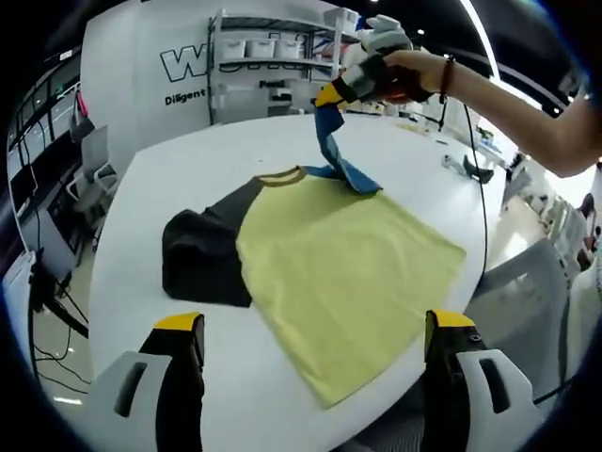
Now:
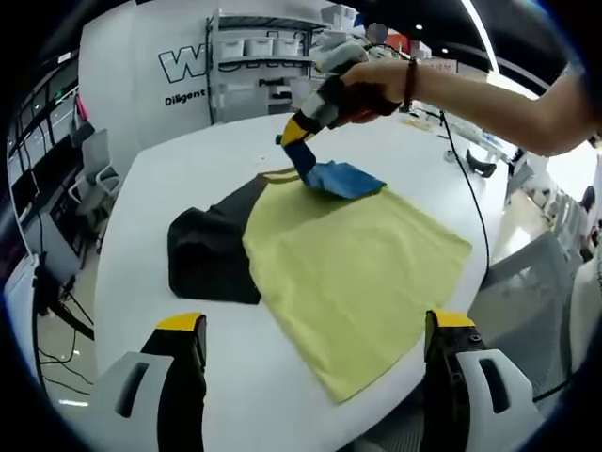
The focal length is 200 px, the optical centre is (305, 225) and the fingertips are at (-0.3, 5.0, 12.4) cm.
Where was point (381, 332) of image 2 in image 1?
[371, 338]
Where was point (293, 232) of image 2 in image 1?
[287, 236]
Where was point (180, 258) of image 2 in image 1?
[174, 259]
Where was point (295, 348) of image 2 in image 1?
[285, 353]
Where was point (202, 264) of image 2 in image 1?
[195, 266]
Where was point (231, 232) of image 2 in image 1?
[225, 234]
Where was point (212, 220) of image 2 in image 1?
[206, 223]
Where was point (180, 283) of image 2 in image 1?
[173, 285]
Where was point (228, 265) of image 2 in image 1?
[220, 267]
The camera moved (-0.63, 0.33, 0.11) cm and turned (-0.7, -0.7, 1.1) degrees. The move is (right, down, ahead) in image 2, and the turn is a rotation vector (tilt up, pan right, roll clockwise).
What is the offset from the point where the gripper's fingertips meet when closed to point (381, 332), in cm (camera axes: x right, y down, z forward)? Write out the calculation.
In image 1: (371, 338)
Lens distortion: too large to triangulate
Estimated depth ~ 20.2 cm
Right of the camera ~ 9.0 cm
Down from the camera ~ 12.8 cm
Offset = (right, down, depth) - fingertips = (9.0, 12.8, 20.2) - (-0.3, 5.0, 12.4) = (9.3, 7.8, 7.8) cm
If I closed now, would that point be between the fingertips? no
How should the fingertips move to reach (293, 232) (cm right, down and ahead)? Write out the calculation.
In image 1: (287, 236)
Lens distortion: small
With the camera's turn undone = (287, 236) rotated by (0.7, 0.7, -1.1) degrees = (290, 234)
Disparity in x = 290 - 293 = -3 px, too small to triangulate
Estimated depth ~ 32.1 cm
Right of the camera = (x - centre x) * depth / focal length = (293 - 305) * 32.1 / 200 = -1.9 cm
Down from the camera = (y - centre y) * depth / focal length = (232 - 225) * 32.1 / 200 = 1.1 cm
Offset = (right, down, depth) - fingertips = (-1.9, 1.1, 32.1) - (-0.3, 5.0, 12.4) = (-1.6, -3.9, 19.7) cm
If I closed now, would that point be between the fingertips? no
